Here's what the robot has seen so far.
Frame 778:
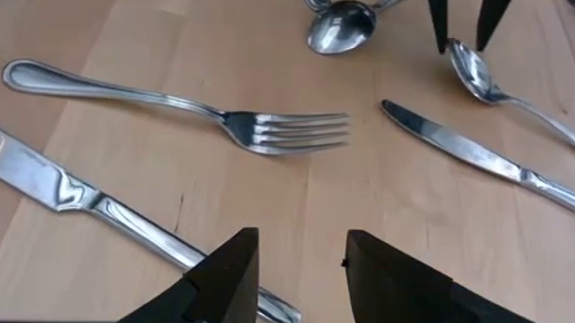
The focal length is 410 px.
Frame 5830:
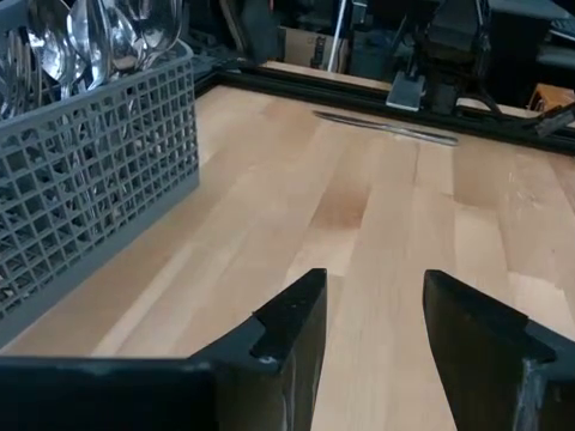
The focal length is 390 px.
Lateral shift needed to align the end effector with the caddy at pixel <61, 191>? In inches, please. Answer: Left 7.1 inches
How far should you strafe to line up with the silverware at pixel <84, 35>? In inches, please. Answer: Left 7.1 inches
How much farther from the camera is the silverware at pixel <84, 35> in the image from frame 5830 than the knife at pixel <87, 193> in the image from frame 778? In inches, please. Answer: 2.8 inches
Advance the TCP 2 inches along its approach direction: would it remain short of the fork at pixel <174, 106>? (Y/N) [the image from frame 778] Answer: Y
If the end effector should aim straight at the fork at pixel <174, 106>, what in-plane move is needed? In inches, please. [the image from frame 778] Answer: Left 2.2 inches; up 0.6 inches
